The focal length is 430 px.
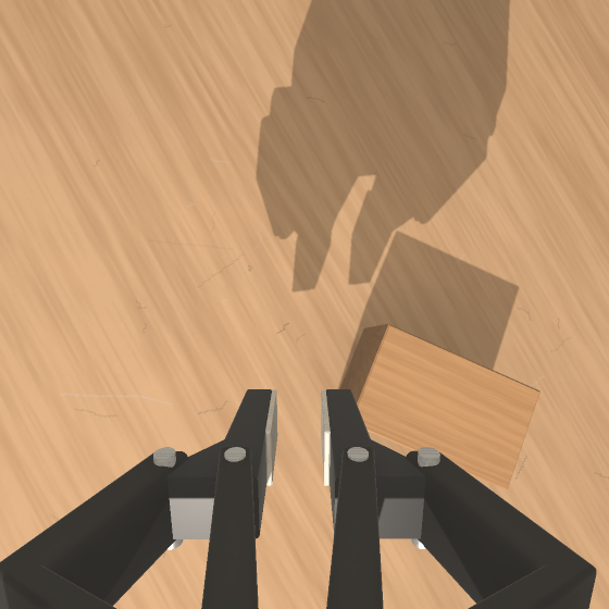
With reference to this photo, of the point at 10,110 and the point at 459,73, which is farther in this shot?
the point at 459,73

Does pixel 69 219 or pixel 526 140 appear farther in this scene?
pixel 526 140

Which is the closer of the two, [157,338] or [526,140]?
[157,338]

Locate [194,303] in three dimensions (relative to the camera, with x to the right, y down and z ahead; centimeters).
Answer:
(-4.5, 0.0, 17.3)

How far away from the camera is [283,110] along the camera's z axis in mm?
186

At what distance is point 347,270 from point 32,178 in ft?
0.43

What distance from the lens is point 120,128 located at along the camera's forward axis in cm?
17.7

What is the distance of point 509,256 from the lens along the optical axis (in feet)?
0.63

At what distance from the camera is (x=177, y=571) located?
16.2 cm

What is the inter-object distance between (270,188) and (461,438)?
12.2cm

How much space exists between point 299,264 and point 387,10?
0.416 feet

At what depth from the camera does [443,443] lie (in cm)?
14.4

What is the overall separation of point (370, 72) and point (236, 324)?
12.8 centimetres

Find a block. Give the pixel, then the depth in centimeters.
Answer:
[439,401], 14.5 centimeters

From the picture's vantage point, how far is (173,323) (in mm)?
171

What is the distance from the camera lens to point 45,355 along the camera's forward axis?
0.16m

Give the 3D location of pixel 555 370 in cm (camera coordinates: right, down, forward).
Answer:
(11.0, 2.9, 18.8)

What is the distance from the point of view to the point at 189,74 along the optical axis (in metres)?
0.18
